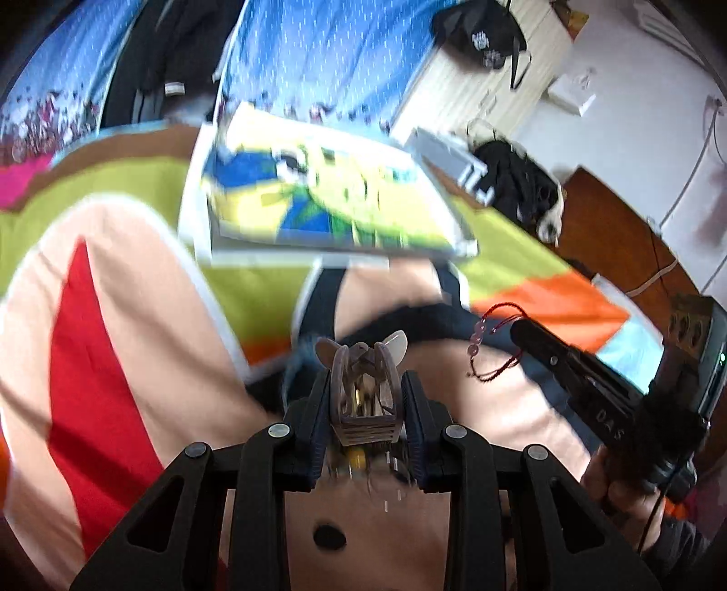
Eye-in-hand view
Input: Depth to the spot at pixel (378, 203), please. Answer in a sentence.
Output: The camera is separated from the spot at pixel (378, 203) by 37.3 cm.
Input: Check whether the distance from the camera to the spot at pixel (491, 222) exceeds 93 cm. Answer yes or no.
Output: No
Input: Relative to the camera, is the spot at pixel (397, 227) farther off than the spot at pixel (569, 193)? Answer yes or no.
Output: No
